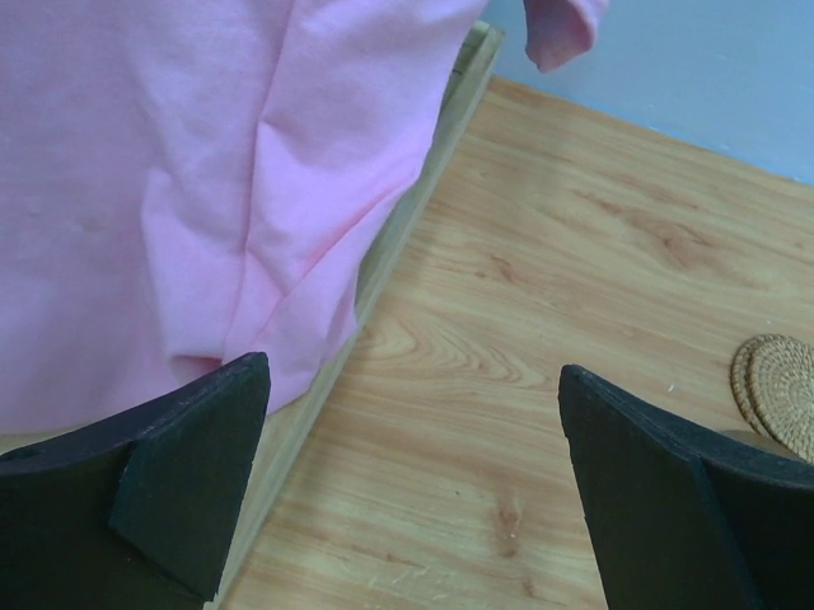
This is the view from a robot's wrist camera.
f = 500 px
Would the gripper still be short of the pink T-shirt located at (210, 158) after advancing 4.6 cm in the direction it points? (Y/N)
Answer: Y
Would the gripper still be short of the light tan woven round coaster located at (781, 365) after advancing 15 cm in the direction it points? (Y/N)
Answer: N
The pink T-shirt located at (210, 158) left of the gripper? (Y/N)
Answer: Y
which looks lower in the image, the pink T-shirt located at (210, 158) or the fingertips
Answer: the fingertips
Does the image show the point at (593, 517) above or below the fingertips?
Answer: below
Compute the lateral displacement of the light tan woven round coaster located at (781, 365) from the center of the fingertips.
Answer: 266 mm right
